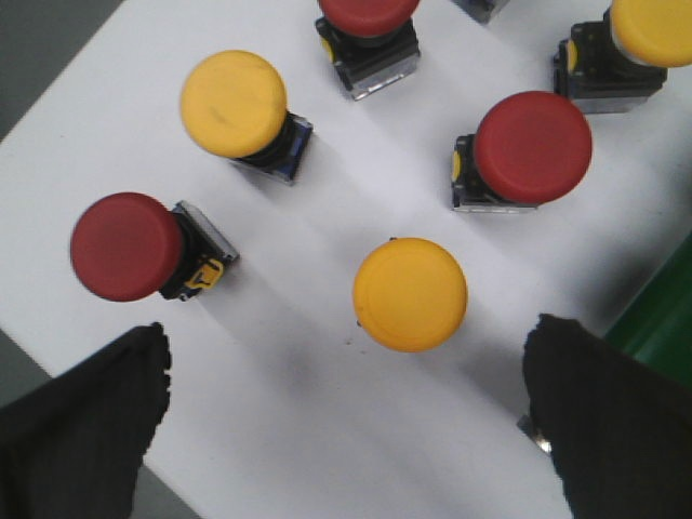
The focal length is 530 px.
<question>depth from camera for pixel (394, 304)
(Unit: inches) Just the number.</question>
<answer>6.9</answer>
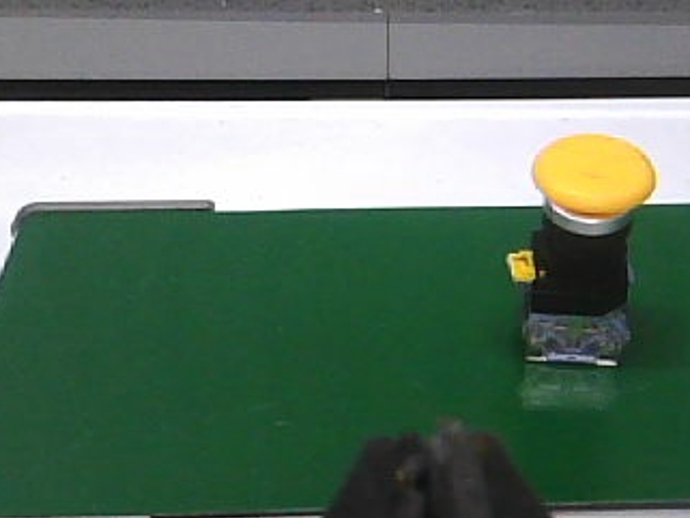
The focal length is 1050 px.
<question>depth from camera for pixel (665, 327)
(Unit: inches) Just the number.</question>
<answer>14.5</answer>
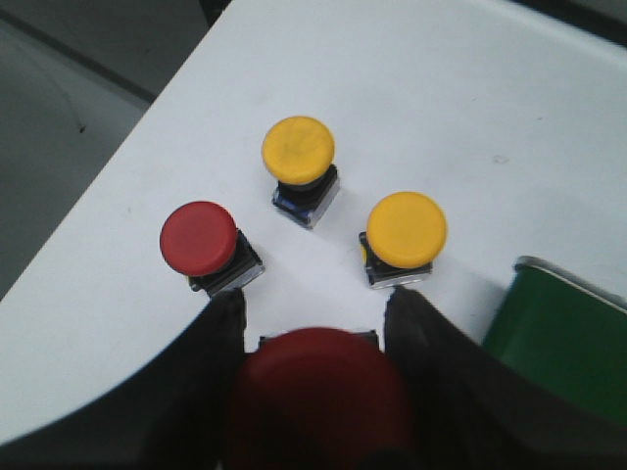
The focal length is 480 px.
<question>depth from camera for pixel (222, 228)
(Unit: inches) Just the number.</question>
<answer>9.4</answer>
